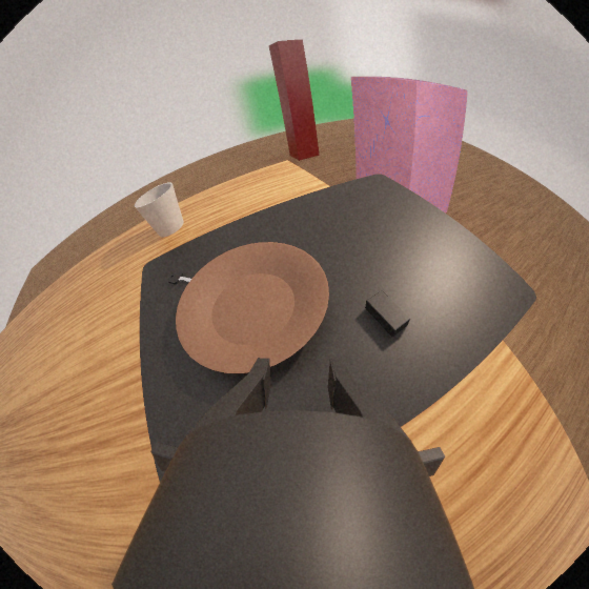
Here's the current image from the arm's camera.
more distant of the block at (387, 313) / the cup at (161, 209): cup
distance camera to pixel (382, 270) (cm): 26
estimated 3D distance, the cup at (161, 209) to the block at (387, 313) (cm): 37
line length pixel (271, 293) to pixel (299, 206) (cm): 18
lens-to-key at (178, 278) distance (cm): 30
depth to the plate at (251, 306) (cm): 25
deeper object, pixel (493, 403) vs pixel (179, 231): pixel (179, 231)
